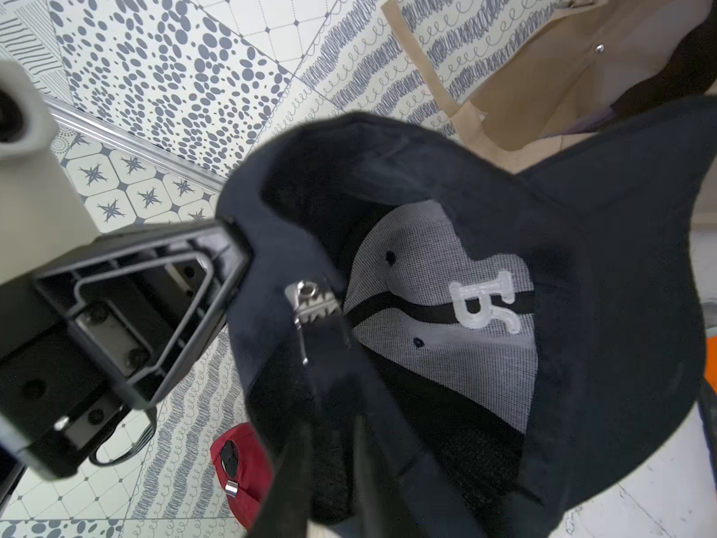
Camera distance of pixel (164, 371)? No need to be exact. 111 mm
Give me the range from the camera to pixel (111, 490). No need to be exact. 537 mm
Which object lies further away from the lens, pixel (658, 76) or pixel (39, 205)? pixel (658, 76)
Let me know the depth of pixel (291, 69). No need to be exact. 442 mm
Say how far pixel (39, 205) is from pixel (62, 327). No need to be exact. 51 mm
I'd like the distance from the camera to pixel (62, 327). No need to be exact. 104 mm
Tell me the distance between pixel (658, 76) and pixel (111, 490). No need to be exact. 962 mm
quick q: pixel (119, 360) under 200 mm from the cam? Reply YES or NO. YES
